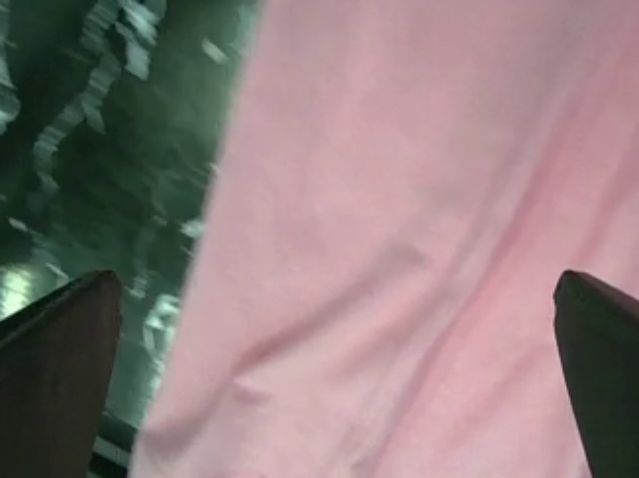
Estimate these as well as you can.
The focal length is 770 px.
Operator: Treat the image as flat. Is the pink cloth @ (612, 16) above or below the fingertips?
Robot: above
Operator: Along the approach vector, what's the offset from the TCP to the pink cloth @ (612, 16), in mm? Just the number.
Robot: 100
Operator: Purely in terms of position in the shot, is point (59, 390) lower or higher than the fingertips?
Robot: lower
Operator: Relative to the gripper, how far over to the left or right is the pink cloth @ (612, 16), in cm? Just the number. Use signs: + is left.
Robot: -8.0
